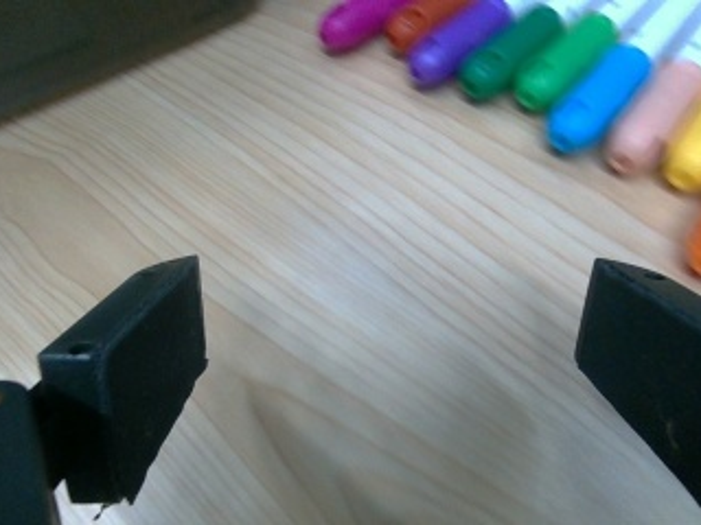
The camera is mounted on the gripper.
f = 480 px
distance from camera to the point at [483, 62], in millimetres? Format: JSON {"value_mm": 160}
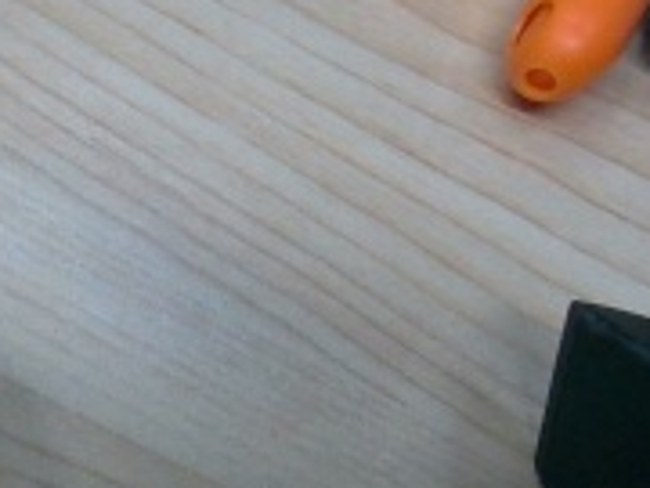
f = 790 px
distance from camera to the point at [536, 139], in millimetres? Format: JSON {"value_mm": 138}
